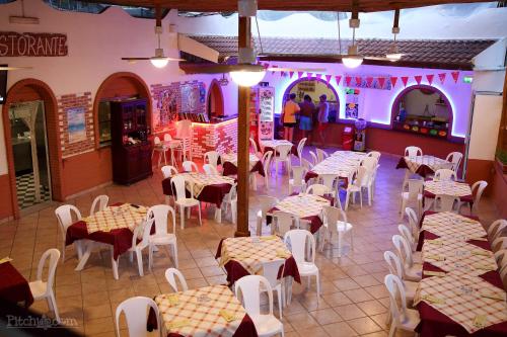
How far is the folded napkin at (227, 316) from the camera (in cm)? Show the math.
Edges: (221, 309), (234, 321)
Actual size ~ 18.6 cm
Size in pixels = sqrt((234 - 221)**2 + (321 - 309)**2) = 18 px
Focal length ~ 470 px
Depth = focal length * actual size / size in pixels = 470 * 18.6 / 18 = 485.7 cm
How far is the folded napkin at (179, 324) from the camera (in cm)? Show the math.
Edges: (169, 325), (189, 322)
Actual size ~ 21.2 cm
Size in pixels = sqrt((189 - 169)**2 + (325 - 322)**2) = 20 px
Depth = focal length * actual size / size in pixels = 470 * 21.2 / 20 = 498.2 cm
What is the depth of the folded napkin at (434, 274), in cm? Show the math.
Edges: (422, 273), (446, 274)
Actual size ~ 30.7 cm
Size in pixels = sqrt((446 - 422)**2 + (274 - 273)**2) = 24 px
Depth = focal length * actual size / size in pixels = 470 * 30.7 / 24 = 601.2 cm
